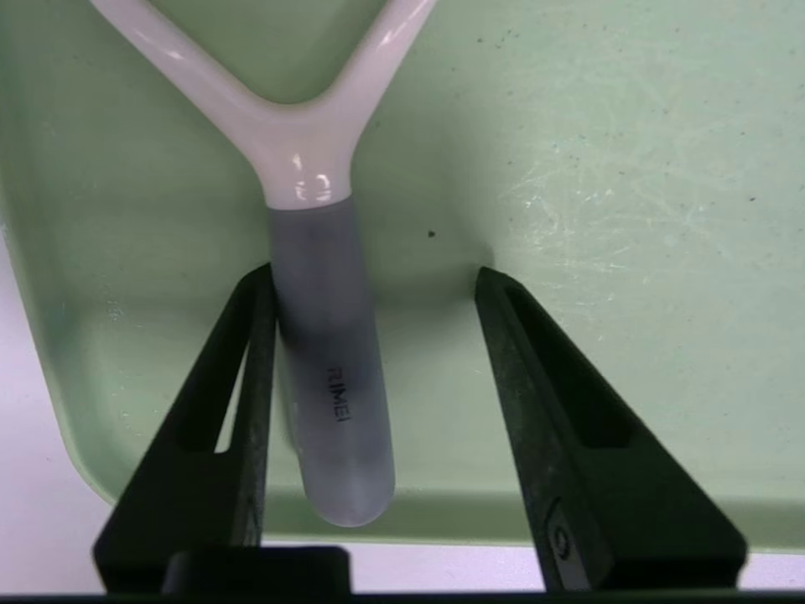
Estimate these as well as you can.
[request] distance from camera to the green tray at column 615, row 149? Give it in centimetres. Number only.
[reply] 10.3
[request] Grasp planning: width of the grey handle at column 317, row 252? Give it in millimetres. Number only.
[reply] 22
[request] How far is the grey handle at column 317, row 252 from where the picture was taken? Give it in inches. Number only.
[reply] 4.1
